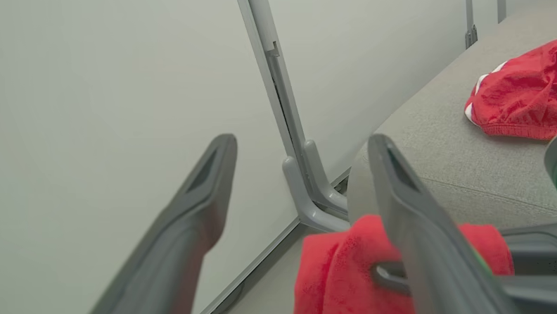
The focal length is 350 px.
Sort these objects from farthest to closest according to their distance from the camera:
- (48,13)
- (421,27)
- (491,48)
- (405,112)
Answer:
(421,27), (491,48), (405,112), (48,13)

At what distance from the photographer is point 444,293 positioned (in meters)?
0.057

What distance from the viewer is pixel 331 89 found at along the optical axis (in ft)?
2.873

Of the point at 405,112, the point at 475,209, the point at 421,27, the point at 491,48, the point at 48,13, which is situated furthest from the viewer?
the point at 421,27

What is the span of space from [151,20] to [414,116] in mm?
466

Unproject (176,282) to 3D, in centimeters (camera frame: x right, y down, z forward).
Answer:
(-2.0, 2.5, 7.3)

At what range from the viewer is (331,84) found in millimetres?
872

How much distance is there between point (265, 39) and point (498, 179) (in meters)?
0.512

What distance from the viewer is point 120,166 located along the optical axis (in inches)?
22.61

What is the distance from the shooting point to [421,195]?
0.074 meters

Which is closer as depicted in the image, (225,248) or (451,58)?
(225,248)

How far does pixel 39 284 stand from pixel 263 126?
1.487 ft

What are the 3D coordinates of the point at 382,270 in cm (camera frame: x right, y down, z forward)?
(3.8, 4.1, 12.5)

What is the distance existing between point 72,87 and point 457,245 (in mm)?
562

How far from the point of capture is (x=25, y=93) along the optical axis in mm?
472

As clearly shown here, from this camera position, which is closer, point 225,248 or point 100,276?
point 100,276

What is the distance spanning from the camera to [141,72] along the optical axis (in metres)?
0.564

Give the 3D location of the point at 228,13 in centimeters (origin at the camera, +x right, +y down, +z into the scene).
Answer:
(-9.6, -27.4, 64.1)

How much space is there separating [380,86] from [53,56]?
82.6 centimetres

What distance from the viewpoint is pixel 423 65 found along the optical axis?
1.173 meters

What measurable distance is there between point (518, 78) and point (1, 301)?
2.458 feet

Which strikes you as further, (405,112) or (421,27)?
(421,27)

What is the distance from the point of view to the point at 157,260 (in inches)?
2.87
